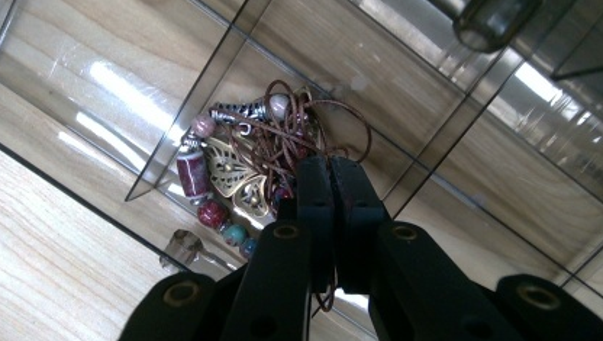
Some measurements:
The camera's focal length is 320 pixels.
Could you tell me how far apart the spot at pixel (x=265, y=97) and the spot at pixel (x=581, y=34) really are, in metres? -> Approximately 0.106 metres.
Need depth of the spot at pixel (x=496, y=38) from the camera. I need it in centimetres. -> Approximately 5.4 centimetres.
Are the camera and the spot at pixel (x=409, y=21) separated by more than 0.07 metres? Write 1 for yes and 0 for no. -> 1
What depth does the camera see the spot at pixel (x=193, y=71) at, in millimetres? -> Approximately 111 millimetres.
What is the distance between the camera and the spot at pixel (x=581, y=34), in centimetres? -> Approximately 10.3 centimetres.
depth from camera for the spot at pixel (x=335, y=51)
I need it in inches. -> Approximately 4.3 inches.
